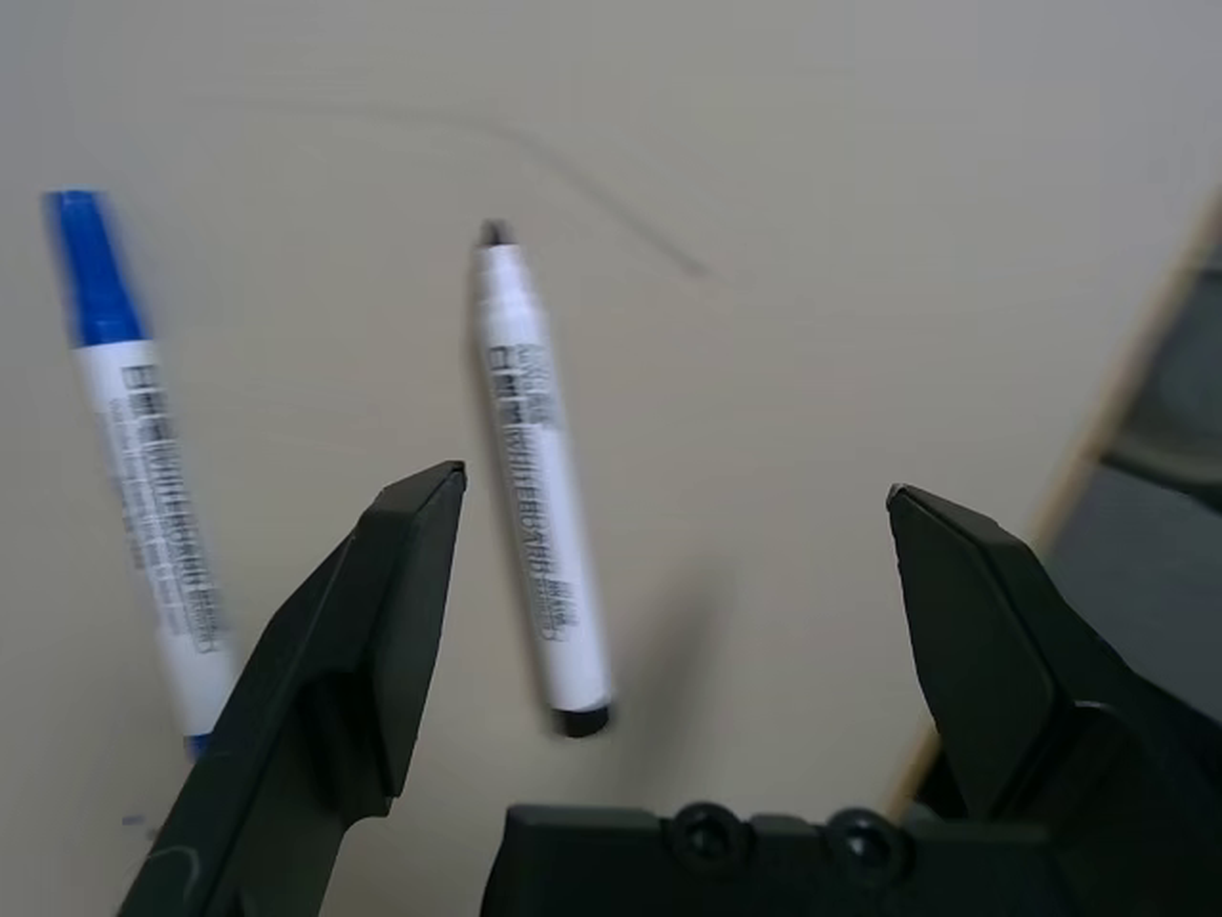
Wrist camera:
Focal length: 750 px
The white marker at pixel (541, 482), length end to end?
Somewhere around 0.139 m.
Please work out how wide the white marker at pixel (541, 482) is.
0.017 m or so.
